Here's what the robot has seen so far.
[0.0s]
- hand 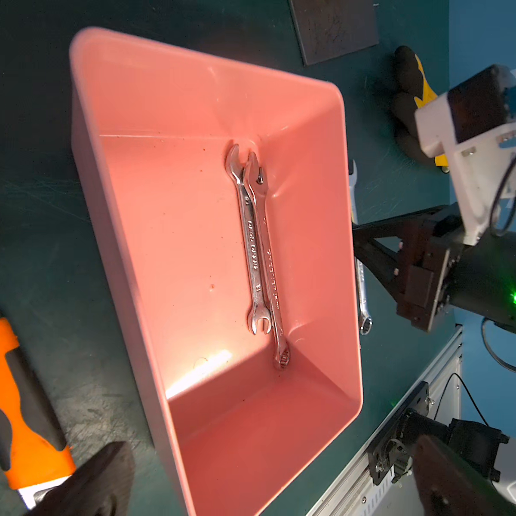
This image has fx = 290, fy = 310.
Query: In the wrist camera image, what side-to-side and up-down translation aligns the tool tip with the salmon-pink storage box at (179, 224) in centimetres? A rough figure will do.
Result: Left 7 centimeters, up 2 centimeters.
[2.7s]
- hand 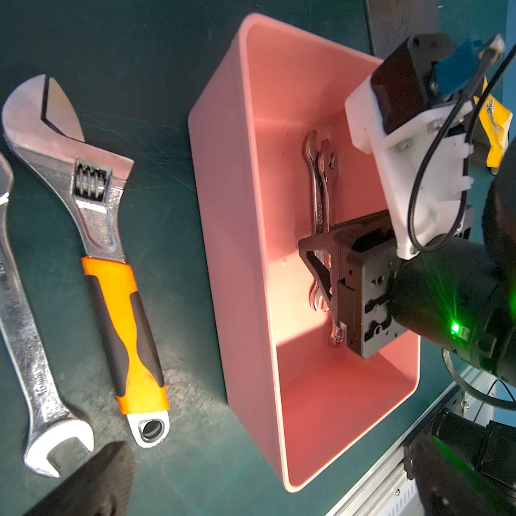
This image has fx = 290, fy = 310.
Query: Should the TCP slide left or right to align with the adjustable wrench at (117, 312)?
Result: Left.
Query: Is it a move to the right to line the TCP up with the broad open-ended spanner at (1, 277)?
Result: No.
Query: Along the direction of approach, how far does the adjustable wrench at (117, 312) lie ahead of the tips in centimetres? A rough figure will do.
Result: 8 centimeters.
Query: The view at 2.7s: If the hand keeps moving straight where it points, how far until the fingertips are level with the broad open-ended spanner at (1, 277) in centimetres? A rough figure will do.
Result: 6 centimeters.
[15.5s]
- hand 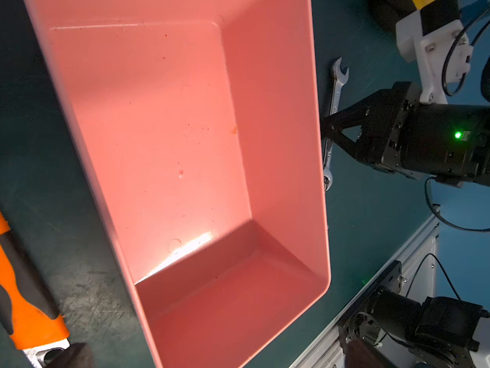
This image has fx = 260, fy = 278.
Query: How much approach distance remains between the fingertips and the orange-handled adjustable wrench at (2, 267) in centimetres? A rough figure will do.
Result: 5 centimeters.
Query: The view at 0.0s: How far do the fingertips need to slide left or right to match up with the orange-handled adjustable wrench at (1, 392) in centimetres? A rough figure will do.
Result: Left 14 centimeters.
